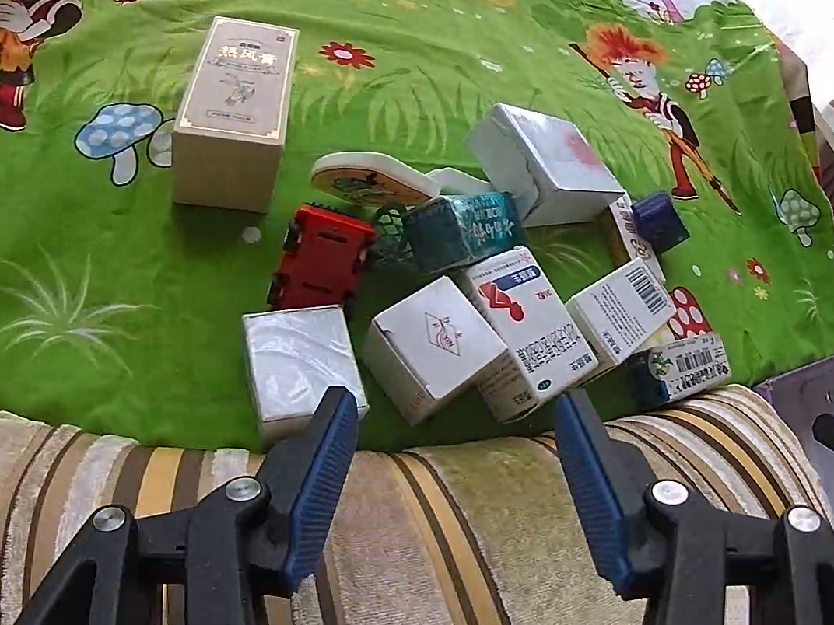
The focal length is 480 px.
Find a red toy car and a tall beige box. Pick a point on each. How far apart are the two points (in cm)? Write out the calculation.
Red toy car: at (325, 245), depth ≈ 18.4 cm
Tall beige box: at (234, 108), depth ≈ 18.9 cm
Offset in the image plane ≈ 7.8 cm
Depth offset = 18.9 − 18.4 = 0.5 cm
Distance = √(offset in the image plane² + depth offset²) = √(7.8² + 0.5²) = 7.8 cm
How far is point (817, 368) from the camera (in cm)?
35.6
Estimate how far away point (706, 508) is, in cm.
6.9
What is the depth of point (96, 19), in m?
0.238
